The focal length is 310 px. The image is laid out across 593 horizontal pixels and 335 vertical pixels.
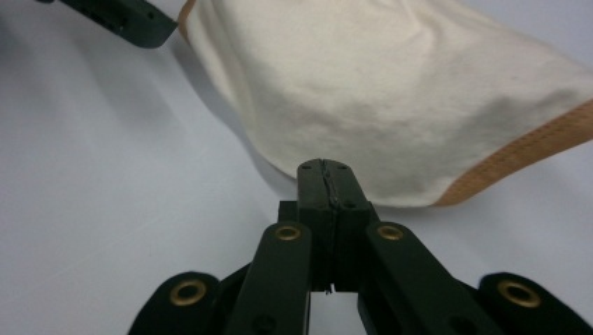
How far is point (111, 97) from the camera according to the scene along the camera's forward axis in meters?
0.165

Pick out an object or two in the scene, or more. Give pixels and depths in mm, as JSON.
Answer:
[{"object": "cloth", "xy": [392, 91], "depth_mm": 118}]

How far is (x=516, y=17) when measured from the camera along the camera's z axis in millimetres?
221

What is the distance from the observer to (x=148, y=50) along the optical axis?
7.24 inches

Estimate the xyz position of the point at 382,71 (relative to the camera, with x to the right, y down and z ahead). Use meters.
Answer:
(0.034, -0.038, 0.121)

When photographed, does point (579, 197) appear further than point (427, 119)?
Yes

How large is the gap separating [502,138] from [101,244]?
0.538 ft

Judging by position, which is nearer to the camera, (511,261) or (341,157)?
(341,157)

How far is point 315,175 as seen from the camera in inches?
3.62

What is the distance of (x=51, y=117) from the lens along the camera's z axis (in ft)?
0.513

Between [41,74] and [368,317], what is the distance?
20.8 cm

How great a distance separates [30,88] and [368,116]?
0.181m

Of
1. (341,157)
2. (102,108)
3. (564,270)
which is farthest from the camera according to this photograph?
(102,108)

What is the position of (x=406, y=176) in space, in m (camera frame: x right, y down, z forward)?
(0.045, 0.004, 0.125)

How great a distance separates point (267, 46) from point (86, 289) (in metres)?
0.124

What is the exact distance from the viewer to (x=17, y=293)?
0.117 m

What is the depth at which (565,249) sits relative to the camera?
0.453 feet

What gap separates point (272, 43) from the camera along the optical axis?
0.132m
